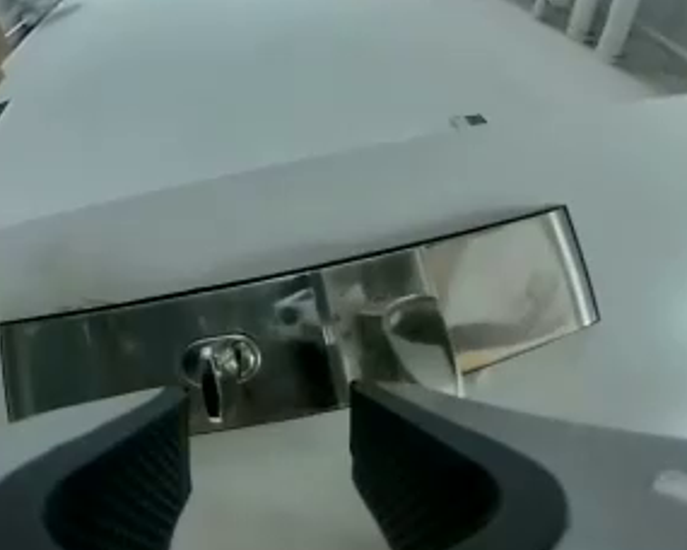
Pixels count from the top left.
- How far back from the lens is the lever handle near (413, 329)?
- The camera is 17.4 cm from the lever handle near (413, 329).
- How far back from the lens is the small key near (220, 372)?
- The camera is 16.7 cm from the small key near (220, 372).
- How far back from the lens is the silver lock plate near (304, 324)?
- The camera is 17.8 cm from the silver lock plate near (304, 324).
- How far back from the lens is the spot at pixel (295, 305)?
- The camera is 17.9 cm from the spot at pixel (295, 305).
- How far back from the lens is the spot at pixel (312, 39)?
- The camera is 119.1 cm from the spot at pixel (312, 39).
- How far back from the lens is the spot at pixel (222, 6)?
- The camera is 133.0 cm from the spot at pixel (222, 6).
